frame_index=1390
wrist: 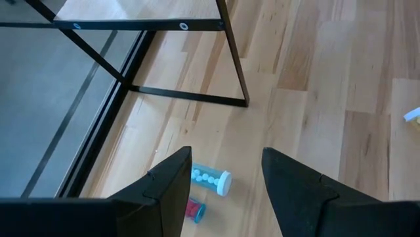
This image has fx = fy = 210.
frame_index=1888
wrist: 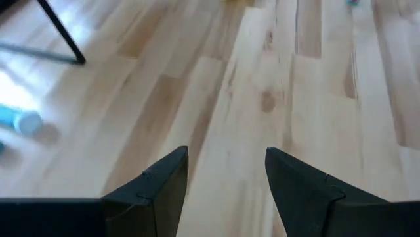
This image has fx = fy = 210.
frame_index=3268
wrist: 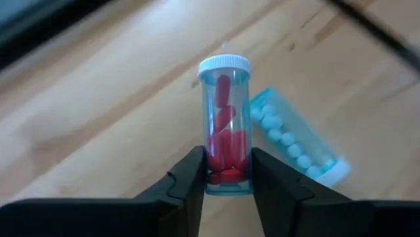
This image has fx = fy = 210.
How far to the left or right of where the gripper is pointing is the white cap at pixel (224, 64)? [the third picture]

0.004 m left

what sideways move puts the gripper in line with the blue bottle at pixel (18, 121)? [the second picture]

0.219 m left

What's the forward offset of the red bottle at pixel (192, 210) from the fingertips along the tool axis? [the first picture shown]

around 0.093 m

